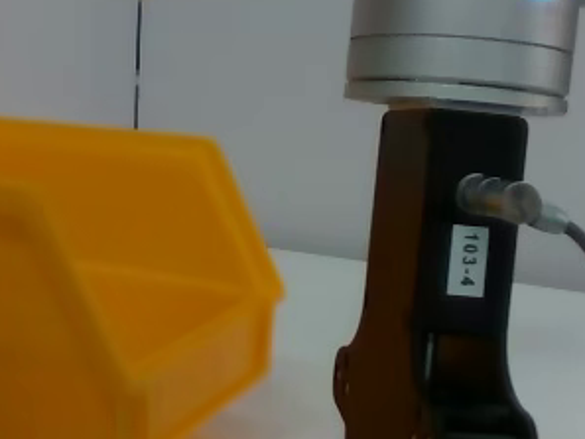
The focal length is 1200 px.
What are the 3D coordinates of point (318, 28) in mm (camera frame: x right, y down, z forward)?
(18, -132, 833)

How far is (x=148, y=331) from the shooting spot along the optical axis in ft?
1.66

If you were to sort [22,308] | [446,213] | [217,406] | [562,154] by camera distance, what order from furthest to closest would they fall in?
1. [562,154]
2. [217,406]
3. [22,308]
4. [446,213]

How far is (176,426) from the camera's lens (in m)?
0.41

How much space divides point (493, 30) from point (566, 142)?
515mm

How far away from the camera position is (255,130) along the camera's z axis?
2.816ft

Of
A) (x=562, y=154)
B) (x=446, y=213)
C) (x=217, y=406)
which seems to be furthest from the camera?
(x=562, y=154)

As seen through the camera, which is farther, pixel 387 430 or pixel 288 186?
pixel 288 186

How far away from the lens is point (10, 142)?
523 mm

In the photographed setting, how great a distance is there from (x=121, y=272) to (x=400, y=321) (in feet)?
0.74

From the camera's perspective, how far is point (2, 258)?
0.38 metres

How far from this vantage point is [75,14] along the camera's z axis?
2.603 feet

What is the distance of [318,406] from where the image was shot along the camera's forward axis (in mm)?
548

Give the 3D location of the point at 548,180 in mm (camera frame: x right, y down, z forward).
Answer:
(164, -26, 804)

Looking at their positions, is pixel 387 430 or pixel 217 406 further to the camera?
pixel 217 406

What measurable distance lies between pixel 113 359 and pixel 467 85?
0.476ft

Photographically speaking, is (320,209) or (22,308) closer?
(22,308)

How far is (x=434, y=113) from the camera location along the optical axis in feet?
0.99

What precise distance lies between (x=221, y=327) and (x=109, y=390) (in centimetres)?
7.7

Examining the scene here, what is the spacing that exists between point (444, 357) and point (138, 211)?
22.9 centimetres

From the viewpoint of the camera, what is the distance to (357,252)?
0.85m

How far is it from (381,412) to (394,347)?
19 millimetres

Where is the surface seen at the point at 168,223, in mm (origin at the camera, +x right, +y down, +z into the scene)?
(-52, 2, 501)
